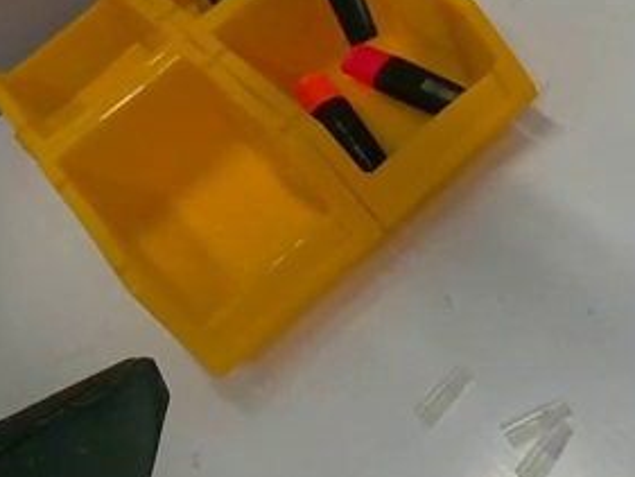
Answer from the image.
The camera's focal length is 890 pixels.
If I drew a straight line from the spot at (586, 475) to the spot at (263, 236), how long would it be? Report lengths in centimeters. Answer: 25.4 centimeters
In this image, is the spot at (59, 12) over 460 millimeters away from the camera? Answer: yes
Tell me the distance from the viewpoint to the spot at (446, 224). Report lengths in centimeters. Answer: 50.5 centimeters
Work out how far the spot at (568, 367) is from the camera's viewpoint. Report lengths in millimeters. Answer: 423 millimeters
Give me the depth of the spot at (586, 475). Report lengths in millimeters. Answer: 390 millimeters
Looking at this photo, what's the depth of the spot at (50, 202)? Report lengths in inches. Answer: 26.2 inches
